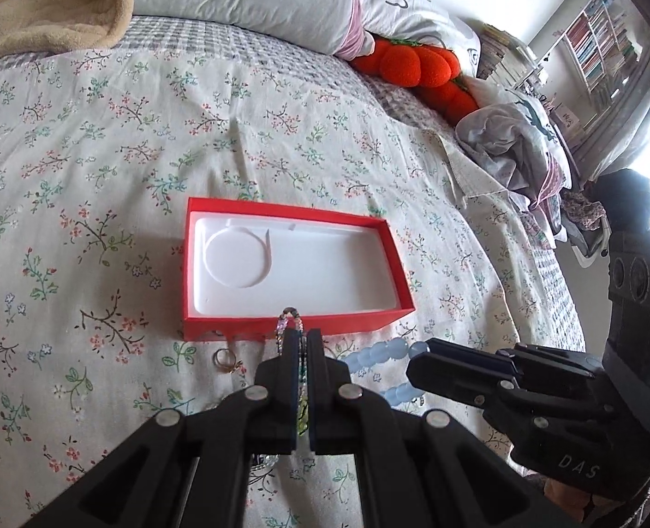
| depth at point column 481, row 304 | 39.1 centimeters |
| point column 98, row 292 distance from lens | 16.2 centimeters |
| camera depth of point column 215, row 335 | 18.0 centimeters |
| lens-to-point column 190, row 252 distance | 17.8 centimeters |
